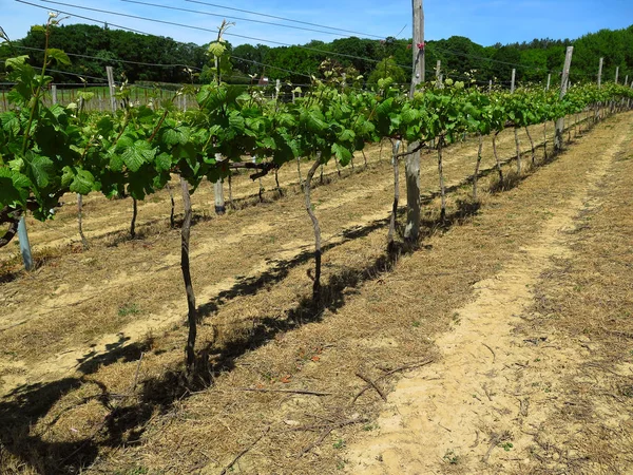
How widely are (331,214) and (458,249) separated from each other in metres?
3.74

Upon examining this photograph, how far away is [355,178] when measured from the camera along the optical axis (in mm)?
14969

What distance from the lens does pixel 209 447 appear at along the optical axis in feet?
11.7

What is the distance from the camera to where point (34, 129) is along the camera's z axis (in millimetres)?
2627

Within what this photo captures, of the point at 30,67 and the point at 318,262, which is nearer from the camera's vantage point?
the point at 30,67

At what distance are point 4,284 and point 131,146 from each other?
586 cm

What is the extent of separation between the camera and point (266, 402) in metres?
4.05

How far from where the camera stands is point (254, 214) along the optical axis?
36.7ft

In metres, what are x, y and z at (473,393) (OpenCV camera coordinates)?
(1.37, 1.36, 4.10)

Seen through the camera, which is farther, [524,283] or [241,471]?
[524,283]

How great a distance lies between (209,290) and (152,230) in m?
3.63

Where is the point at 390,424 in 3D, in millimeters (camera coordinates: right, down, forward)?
(594, 1495, 3744)

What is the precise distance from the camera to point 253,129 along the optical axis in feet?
13.2

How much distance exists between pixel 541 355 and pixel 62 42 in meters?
38.3

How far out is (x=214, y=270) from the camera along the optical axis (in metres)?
7.65

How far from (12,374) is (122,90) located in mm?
3626

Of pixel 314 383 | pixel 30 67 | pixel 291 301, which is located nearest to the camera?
pixel 30 67

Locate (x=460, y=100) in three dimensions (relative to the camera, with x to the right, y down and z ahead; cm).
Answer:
(244, -231, 793)

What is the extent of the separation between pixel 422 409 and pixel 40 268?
6.97 metres

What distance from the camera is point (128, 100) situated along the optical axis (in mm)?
3330

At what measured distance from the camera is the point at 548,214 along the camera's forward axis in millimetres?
9734

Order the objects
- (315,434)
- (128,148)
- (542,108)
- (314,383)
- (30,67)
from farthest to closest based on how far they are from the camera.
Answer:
(542,108), (314,383), (315,434), (128,148), (30,67)

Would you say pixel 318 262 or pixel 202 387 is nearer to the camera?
pixel 202 387
